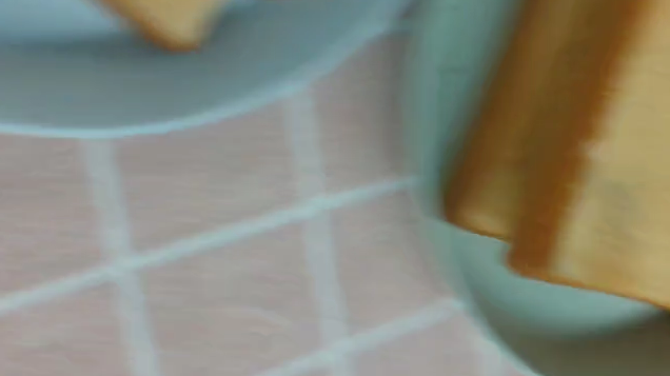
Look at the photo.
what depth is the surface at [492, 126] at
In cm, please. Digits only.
24.3
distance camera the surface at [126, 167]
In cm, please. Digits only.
21.5
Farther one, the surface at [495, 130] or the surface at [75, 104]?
surface at [495, 130]
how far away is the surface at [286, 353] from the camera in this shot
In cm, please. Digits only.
24.3
